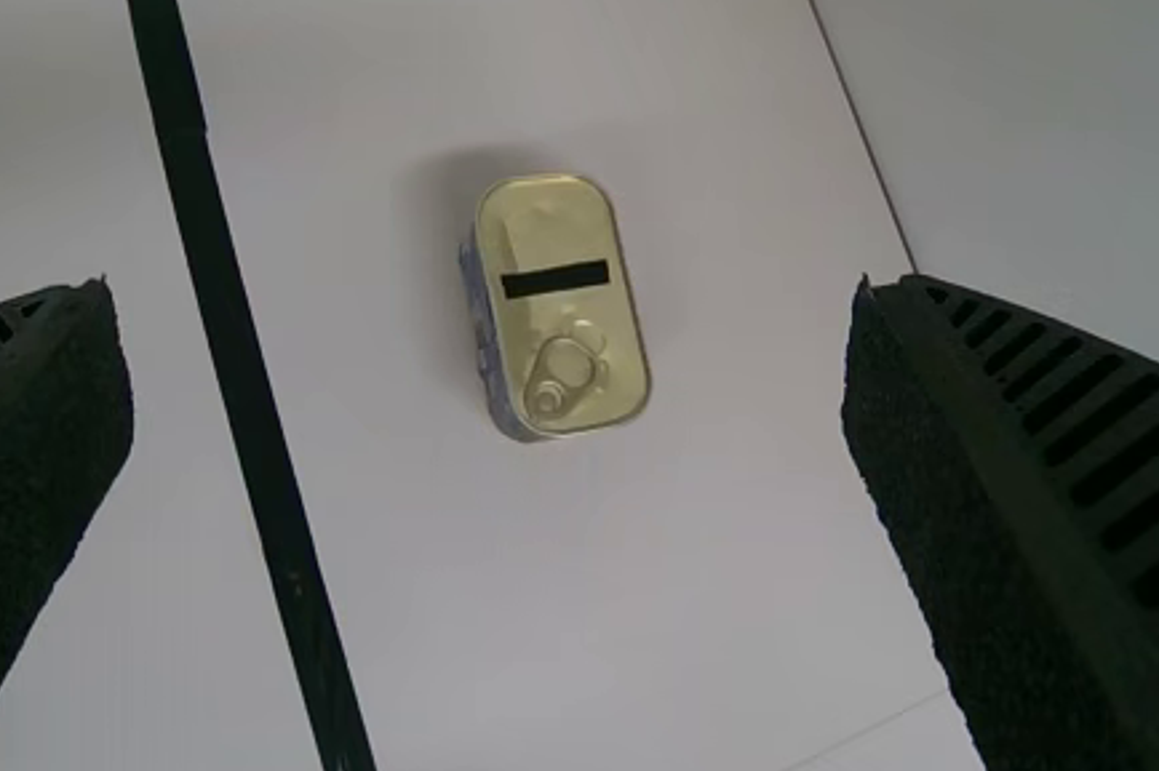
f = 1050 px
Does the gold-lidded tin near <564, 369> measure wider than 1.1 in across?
yes
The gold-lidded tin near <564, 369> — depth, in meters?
around 0.393 m
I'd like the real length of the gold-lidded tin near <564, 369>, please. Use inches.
around 3.9 in
